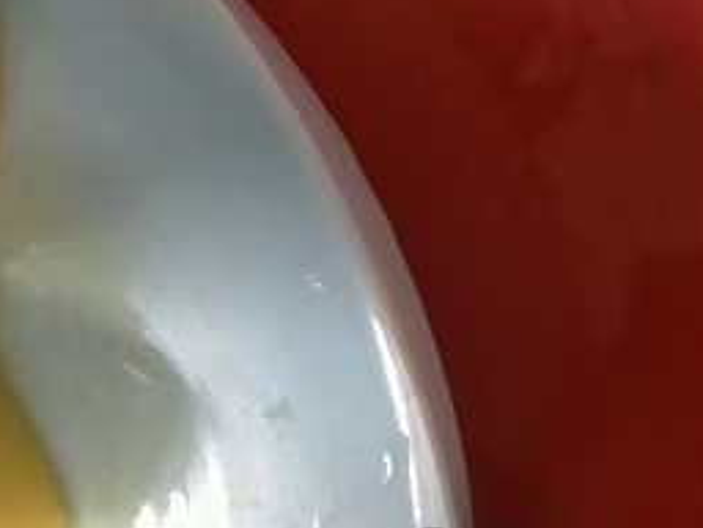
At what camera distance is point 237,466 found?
109 millimetres

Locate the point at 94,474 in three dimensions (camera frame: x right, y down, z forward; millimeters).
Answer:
(-32, 27, 120)

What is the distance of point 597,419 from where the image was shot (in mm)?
93

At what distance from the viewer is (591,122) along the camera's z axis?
0.09 m

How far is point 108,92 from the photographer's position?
0.352ft

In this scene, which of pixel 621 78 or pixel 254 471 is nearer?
pixel 621 78

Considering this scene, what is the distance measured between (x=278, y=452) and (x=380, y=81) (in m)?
0.04

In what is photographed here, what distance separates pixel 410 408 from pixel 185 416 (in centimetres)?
2.9

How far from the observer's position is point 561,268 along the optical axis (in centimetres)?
9.1

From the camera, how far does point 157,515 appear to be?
0.12m

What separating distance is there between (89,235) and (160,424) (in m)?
0.02

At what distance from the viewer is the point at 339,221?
0.10m

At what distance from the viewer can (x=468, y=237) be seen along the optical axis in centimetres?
9.5

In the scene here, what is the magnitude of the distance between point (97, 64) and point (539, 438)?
0.07 m

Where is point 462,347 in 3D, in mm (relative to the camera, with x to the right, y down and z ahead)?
(13, 9, 98)

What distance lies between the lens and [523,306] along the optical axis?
94mm

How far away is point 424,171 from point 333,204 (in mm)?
11

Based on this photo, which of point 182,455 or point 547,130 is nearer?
point 547,130

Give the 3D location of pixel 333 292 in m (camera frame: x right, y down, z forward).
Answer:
(-0.002, 0.003, 0.100)

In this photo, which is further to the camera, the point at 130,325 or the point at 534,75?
the point at 130,325
